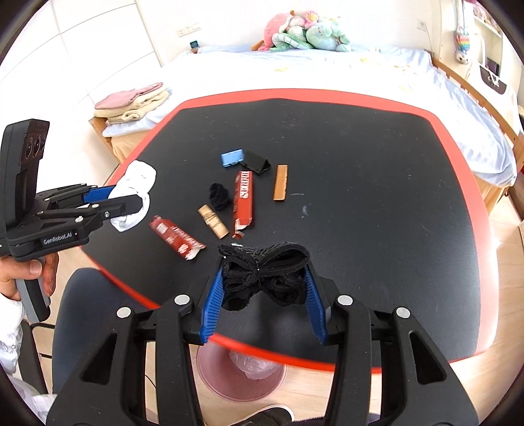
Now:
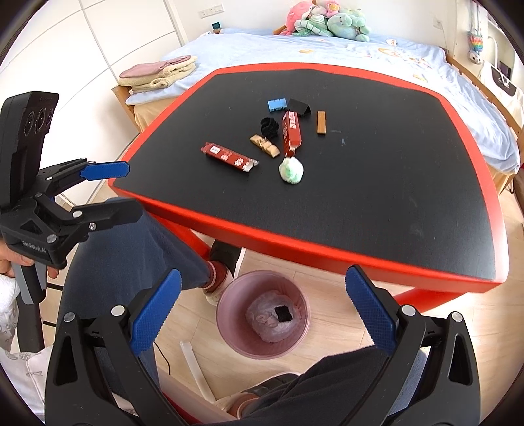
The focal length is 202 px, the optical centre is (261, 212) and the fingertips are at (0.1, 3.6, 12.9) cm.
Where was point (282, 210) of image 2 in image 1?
[225, 309]
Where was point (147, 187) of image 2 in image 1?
[107, 260]
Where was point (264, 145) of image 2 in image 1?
[211, 221]
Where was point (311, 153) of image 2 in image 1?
[265, 231]
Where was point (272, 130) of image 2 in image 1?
[221, 201]
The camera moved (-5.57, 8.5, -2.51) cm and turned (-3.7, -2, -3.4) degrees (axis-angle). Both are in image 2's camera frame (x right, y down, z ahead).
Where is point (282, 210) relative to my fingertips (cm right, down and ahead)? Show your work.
Same point in image 1: (225, 309)
Lens distortion: too large to triangulate
Depth ≈ 21.4 cm
Right of the camera = (x - centre x) × depth / focal length = (282 - 261) × 21.4 / 202 = 2.2 cm
Down from the camera = (y - centre y) × depth / focal length = (210 - 212) × 21.4 / 202 = -0.2 cm
Offset = (right, down, depth) - fingertips = (2.2, -0.2, 21.4) - (0.1, 3.6, 12.9) = (2.1, -3.8, 8.5) cm
Between the fingers? no
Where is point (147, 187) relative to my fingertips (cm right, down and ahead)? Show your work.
Same point in image 1: (107, 260)
Lens distortion: too large to triangulate
Depth ≈ 28.1 cm
Right of the camera ≈ -18.1 cm
Down from the camera ≈ -4.0 cm
Offset = (right, down, depth) - fingertips = (-18.1, -4.0, 28.1) - (0.1, 3.6, 12.9) = (-18.2, -7.6, 15.2) cm
Between the fingers? no
